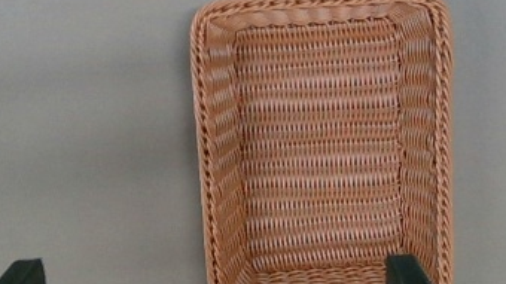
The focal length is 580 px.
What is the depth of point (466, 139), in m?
0.609
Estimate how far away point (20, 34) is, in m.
0.623
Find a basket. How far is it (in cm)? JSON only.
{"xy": [322, 88], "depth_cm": 60.7}
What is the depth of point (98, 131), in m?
0.633
